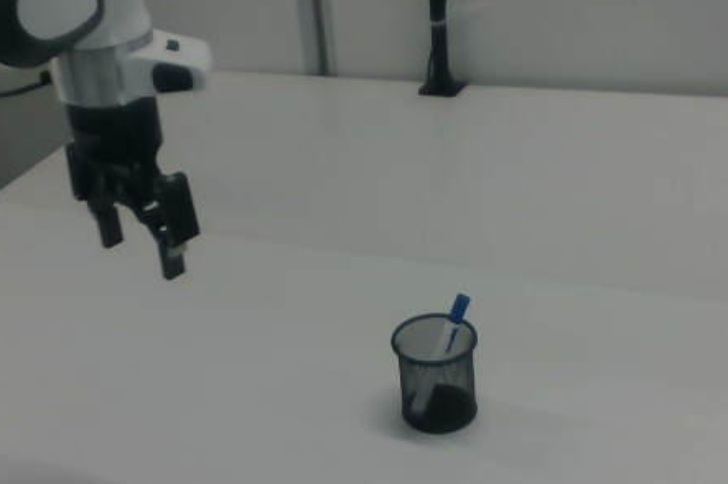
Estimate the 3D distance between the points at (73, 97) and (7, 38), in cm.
11.7
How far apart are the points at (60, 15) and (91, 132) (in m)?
0.132
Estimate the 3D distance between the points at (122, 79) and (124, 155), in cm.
6.7
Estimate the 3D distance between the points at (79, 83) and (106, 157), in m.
0.068
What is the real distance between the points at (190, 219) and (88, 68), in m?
0.152
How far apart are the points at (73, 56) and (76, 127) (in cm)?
7.1
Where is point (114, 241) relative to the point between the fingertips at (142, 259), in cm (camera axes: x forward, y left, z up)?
2.5, 3.1, 1.8
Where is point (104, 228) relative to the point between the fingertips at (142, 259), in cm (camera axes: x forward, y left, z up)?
1.1, 3.7, 3.0
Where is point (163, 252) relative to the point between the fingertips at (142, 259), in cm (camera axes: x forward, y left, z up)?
-5.1, -2.7, 0.4
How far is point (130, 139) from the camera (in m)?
0.824
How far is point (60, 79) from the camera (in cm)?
79.7
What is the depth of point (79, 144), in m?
0.836
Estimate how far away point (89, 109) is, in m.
0.831
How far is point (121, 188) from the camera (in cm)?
85.6
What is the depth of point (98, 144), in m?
0.823
